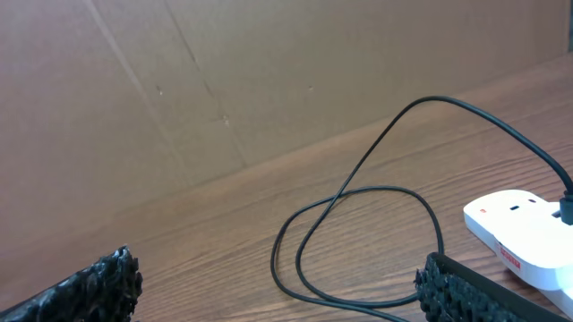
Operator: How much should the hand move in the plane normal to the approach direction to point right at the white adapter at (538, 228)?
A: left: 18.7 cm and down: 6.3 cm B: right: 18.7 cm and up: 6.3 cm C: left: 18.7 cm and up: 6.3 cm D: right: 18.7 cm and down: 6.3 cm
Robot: D
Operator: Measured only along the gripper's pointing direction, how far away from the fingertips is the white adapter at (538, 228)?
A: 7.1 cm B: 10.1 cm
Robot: B
